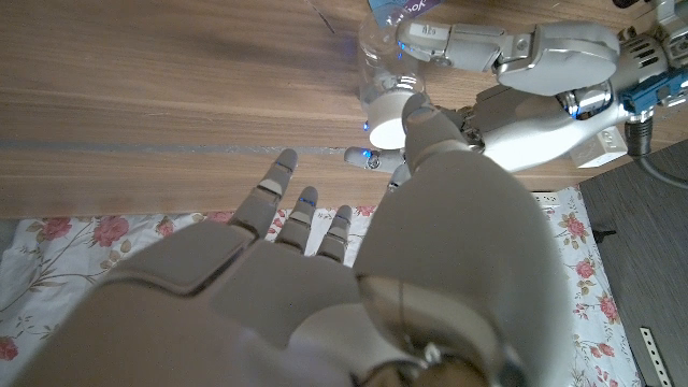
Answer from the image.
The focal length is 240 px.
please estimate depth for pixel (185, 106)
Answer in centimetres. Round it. 27 cm
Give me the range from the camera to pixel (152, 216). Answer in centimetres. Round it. 53 cm
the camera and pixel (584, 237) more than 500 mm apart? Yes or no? Yes
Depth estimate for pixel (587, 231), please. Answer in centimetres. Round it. 85 cm
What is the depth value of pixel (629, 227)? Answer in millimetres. 1310 mm
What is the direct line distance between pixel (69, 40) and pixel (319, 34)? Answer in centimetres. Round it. 21 cm
